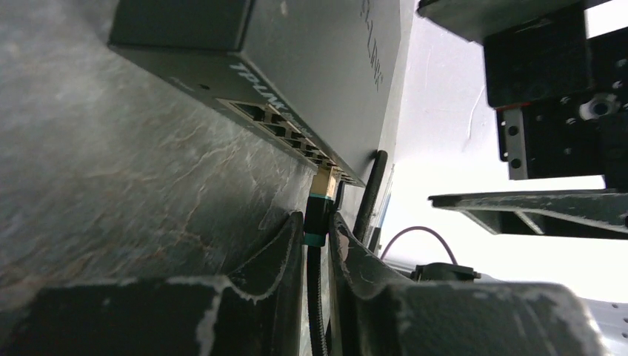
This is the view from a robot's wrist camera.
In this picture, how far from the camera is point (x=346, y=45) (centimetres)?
10 cm
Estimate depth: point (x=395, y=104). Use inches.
20 in
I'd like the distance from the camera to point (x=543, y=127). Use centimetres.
19 cm
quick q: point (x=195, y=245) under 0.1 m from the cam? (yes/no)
yes
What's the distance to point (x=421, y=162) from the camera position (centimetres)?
69 cm
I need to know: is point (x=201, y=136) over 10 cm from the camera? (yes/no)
no
